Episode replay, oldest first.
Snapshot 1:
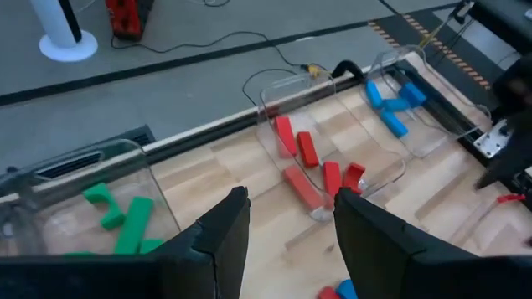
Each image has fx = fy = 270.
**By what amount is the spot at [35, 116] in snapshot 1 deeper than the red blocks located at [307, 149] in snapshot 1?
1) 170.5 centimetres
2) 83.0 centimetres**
2

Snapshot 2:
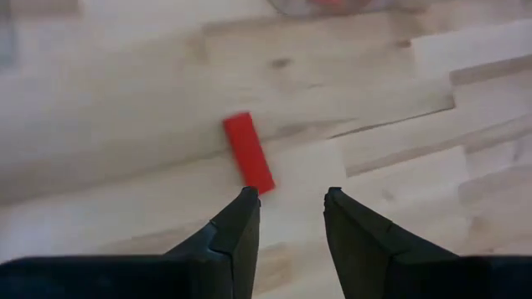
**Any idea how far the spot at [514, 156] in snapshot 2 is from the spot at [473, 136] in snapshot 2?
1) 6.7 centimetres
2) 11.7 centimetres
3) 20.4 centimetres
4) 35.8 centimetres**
1

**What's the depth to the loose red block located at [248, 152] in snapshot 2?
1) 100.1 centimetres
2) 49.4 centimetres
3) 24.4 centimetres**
3

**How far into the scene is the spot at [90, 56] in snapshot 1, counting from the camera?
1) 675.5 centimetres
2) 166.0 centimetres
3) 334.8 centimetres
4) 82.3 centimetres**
2

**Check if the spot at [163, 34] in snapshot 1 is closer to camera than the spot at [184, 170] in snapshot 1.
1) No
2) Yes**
1

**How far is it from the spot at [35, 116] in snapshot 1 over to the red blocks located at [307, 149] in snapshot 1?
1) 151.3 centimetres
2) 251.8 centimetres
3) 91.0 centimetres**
1

